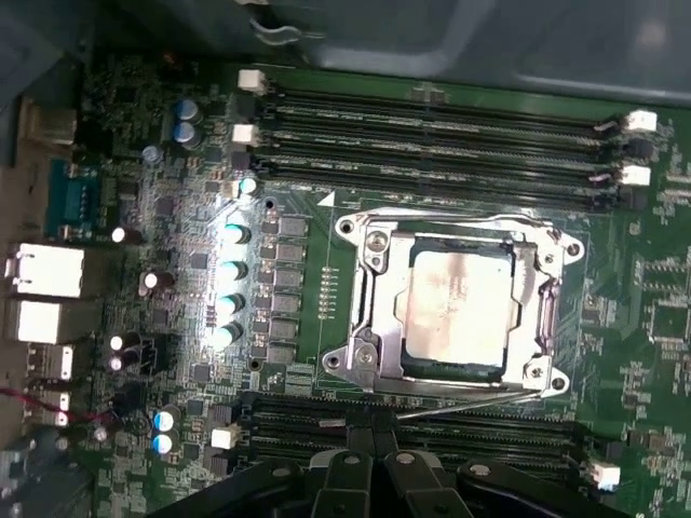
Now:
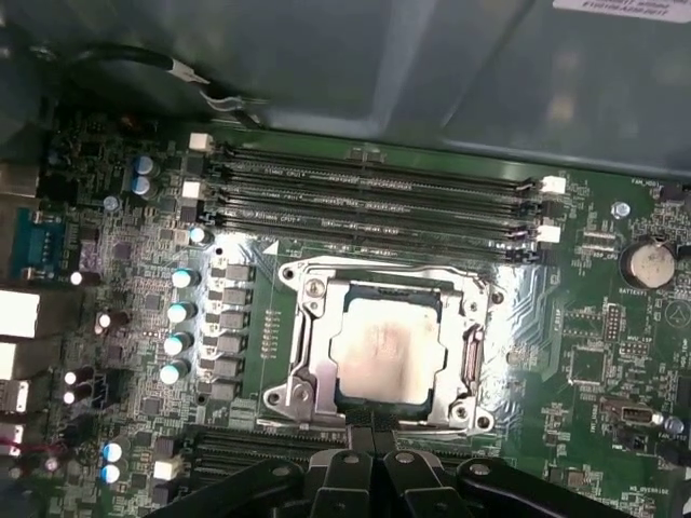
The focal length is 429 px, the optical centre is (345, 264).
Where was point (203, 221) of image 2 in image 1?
[255, 169]
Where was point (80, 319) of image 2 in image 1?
[122, 281]
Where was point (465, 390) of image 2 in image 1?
[541, 349]
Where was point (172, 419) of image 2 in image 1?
[224, 386]
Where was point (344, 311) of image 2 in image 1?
[410, 266]
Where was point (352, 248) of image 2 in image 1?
[415, 198]
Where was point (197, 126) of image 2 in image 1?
[242, 66]
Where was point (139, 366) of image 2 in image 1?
[187, 330]
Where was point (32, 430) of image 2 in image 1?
[77, 399]
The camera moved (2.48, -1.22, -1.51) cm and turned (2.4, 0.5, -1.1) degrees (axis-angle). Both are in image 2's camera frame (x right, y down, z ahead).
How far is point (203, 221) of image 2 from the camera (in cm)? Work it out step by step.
Match in image 1: (255, 169)
Lens distortion: small
With the camera's turn undone = (255, 169) rotated by (-2.4, -0.5, 1.1) degrees = (254, 186)
Disparity in x = 254 - 203 = 51 px
Pixels from centre = 254 - 345 = -91 px
Depth = (focal length · move right - pixels from centre · move ahead) / disparity = (429 · 2.48 - (-91) · (-1.51)) / 51 = (1063.92 - 137.41) / 51 = 926.51 / 51 = 18.2 cm
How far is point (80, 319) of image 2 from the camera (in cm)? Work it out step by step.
Match in image 1: (122, 281)
Lens distortion: small
With the camera's turn undone = (122, 281) rotated by (-2.4, -0.5, 1.1) degrees = (116, 295)
Disparity in x = 116 - 80 = 36 px
Pixels from centre = 116 - 345 = -229 px
Depth = (focal length · move right - pixels from centre · move ahead) / disparity = (429 · 2.48 - (-229) · (-1.51)) / 36 = (1063.92 - 345.79) / 36 = 718.13 / 36 = 19.9 cm
